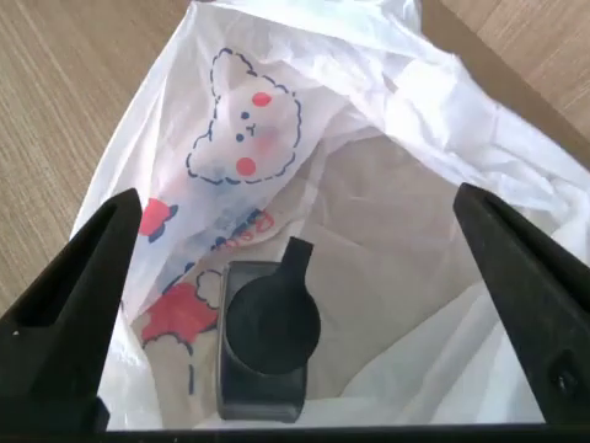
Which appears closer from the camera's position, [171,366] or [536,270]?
[536,270]

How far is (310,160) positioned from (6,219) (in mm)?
204

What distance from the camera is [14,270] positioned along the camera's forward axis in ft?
0.734

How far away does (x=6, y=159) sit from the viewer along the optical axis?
0.246 meters

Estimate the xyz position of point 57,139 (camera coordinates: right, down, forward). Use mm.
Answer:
(-159, -55, 256)

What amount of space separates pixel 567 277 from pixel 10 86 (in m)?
0.328

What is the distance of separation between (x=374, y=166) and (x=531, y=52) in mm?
139

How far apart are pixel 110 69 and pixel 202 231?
0.476 feet

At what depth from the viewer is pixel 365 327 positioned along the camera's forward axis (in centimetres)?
26.2

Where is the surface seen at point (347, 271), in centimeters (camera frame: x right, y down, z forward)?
(3.4, 3.3, 27.0)

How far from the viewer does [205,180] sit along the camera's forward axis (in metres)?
0.256

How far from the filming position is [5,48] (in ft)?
0.899

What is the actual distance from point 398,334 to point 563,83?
213 millimetres

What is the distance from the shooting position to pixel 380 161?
30.6 centimetres

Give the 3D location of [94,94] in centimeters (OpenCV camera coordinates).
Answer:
(-14.2, -9.0, 27.3)

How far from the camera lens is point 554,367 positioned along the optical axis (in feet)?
0.276

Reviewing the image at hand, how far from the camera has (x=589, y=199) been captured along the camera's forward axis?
8.81 inches

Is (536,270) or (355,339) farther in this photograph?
(355,339)

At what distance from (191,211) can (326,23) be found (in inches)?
5.09

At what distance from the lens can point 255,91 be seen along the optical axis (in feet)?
0.889

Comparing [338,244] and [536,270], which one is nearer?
[536,270]
